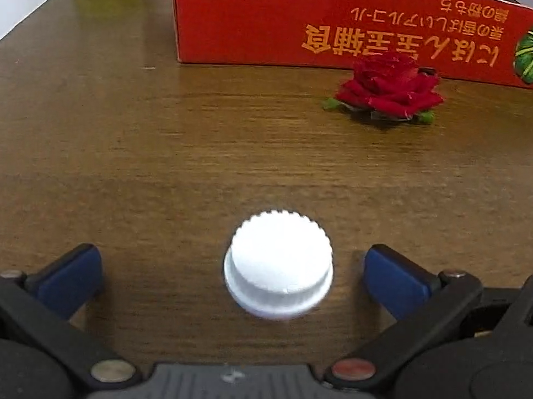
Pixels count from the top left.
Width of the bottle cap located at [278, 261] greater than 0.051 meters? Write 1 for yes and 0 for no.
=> 0
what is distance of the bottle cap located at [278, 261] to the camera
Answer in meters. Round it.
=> 0.14 meters.
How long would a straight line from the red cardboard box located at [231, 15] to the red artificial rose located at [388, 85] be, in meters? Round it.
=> 0.11 meters.
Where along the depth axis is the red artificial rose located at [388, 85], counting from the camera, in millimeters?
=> 214 millimeters.
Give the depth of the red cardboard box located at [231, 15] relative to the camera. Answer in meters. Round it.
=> 0.26 meters.
